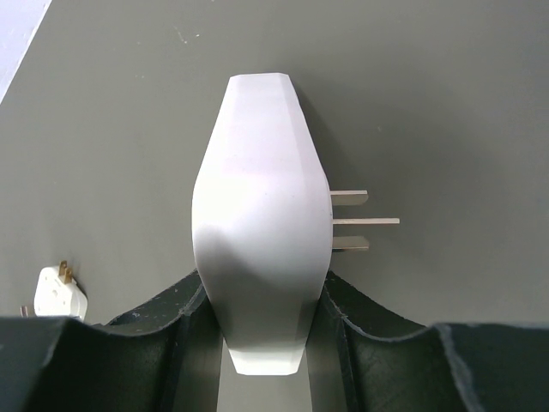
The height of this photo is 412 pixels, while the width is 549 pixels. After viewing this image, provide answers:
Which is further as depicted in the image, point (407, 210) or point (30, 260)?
point (30, 260)

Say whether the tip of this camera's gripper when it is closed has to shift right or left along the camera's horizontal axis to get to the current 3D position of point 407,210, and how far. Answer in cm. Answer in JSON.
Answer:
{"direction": "right", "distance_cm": 6.4}

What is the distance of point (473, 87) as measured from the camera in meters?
0.137

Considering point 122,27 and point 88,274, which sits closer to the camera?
point 122,27

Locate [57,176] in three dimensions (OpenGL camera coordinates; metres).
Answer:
(-0.217, 0.033, -0.334)

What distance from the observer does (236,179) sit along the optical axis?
87mm

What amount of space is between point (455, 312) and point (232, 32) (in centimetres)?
19.8

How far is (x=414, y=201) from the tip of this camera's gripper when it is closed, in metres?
0.070

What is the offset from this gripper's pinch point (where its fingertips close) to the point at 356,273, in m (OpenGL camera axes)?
(0.044, -0.011, -0.016)

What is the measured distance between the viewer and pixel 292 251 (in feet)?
0.287

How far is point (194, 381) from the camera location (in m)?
0.076

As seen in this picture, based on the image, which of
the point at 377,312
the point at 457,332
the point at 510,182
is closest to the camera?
the point at 457,332

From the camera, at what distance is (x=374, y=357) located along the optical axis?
0.162ft

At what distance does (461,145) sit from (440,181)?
0.017 metres

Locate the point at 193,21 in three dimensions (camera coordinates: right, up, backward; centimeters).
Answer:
(-5.5, 12.8, -22.8)

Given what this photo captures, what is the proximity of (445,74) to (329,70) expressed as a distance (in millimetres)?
56

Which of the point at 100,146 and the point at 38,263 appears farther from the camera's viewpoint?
the point at 38,263

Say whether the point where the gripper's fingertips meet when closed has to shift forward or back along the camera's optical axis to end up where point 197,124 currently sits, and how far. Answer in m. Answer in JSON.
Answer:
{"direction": "forward", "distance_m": 0.076}

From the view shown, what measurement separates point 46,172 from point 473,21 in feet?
1.266

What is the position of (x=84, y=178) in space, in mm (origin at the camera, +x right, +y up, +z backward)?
(-174, 27, -306)

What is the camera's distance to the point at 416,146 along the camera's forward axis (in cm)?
14.9

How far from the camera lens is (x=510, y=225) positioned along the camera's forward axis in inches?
5.13

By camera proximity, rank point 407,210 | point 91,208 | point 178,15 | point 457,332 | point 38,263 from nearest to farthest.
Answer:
point 457,332 → point 407,210 → point 178,15 → point 91,208 → point 38,263

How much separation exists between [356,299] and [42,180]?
380 millimetres

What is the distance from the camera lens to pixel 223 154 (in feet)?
0.309

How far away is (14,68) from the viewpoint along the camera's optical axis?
388mm

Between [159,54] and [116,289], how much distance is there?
19.0 cm
